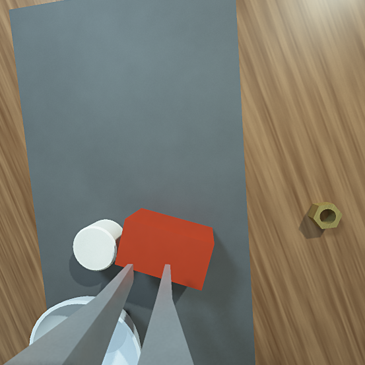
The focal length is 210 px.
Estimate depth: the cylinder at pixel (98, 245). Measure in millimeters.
176
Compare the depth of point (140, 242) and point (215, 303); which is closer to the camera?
point (140, 242)
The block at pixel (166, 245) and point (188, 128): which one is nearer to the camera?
block at pixel (166, 245)
